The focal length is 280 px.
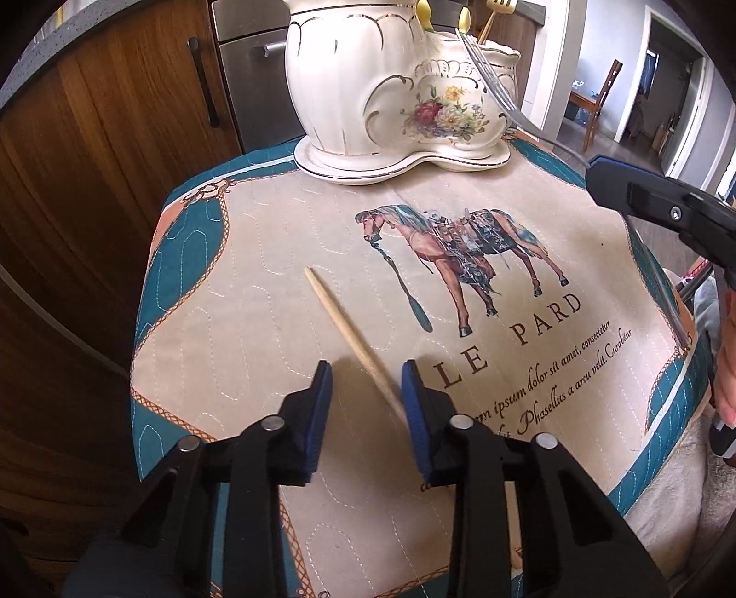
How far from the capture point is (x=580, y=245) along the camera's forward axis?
170 mm

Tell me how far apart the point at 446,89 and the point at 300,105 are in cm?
9.4

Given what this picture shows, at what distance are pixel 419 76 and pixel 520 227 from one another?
0.124m

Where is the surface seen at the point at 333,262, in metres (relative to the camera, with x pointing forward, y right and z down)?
(0.163, -0.018, -0.023)

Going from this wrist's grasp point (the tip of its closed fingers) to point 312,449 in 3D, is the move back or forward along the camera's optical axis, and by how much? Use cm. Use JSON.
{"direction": "back", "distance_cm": 5.7}

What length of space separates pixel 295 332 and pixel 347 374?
35mm

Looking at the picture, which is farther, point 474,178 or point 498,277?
point 474,178

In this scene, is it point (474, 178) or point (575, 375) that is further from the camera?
point (474, 178)

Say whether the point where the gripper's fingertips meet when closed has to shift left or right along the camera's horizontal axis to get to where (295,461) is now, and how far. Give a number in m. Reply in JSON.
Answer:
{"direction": "left", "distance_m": 0.019}

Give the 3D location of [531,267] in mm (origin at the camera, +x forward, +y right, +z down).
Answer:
(160, 108, -22)

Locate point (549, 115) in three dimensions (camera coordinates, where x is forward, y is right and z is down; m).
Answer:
(0.729, 0.703, -0.708)

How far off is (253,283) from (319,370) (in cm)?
7.4

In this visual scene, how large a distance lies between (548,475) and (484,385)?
0.071 metres

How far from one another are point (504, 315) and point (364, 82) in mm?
150

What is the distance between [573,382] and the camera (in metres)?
0.118

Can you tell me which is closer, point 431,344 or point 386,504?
point 386,504

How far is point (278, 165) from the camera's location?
220 mm

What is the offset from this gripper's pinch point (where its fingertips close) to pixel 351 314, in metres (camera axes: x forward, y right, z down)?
(0.014, -0.006, -0.028)

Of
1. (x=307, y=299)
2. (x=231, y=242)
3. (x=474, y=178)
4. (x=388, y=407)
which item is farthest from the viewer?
(x=474, y=178)

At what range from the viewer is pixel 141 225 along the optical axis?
0.334 meters

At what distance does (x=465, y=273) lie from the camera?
0.517 feet

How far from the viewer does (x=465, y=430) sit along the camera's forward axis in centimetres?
7.2

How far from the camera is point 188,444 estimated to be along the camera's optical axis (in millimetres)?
64

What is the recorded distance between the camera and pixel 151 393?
0.116 m

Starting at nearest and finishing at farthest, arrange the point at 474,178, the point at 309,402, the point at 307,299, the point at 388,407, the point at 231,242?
the point at 309,402 → the point at 388,407 → the point at 307,299 → the point at 231,242 → the point at 474,178

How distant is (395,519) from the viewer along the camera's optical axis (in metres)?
0.091

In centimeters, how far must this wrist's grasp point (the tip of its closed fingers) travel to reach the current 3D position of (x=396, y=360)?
1.7
